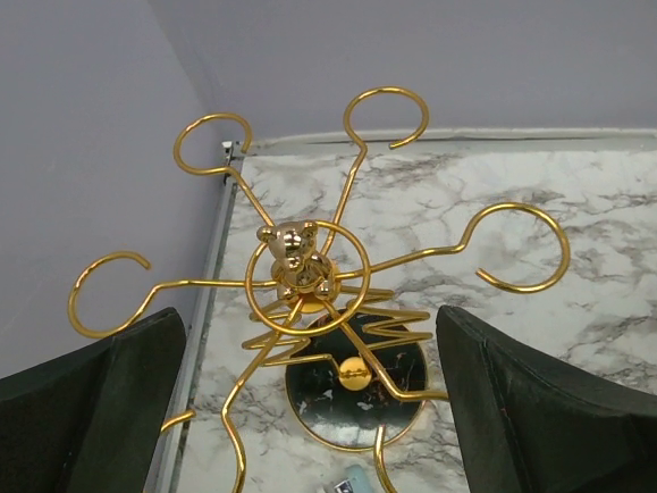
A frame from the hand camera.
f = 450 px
range pixel (x=606, y=464) to pixel (x=649, y=222) (inches)	23.3
pixel (x=171, y=105)-pixel (x=606, y=464) closer to camera	pixel (x=606, y=464)
farther item, pixel (x=340, y=341) vs pixel (x=45, y=349)	pixel (x=340, y=341)
